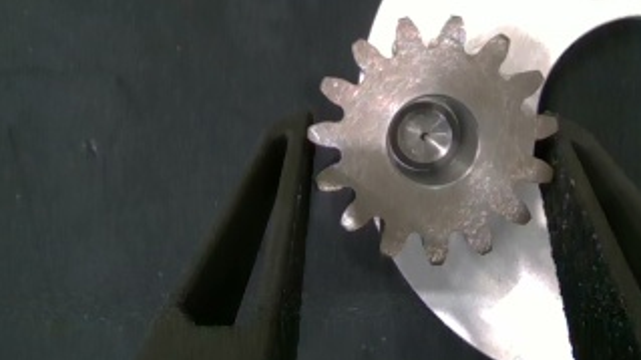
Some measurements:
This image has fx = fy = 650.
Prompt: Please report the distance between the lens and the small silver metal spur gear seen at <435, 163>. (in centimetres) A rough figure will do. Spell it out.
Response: eleven centimetres

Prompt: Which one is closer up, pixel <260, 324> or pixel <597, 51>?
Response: pixel <260, 324>

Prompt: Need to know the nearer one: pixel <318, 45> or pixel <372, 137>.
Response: pixel <372, 137>

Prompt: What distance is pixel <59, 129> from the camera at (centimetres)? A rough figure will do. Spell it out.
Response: seventeen centimetres

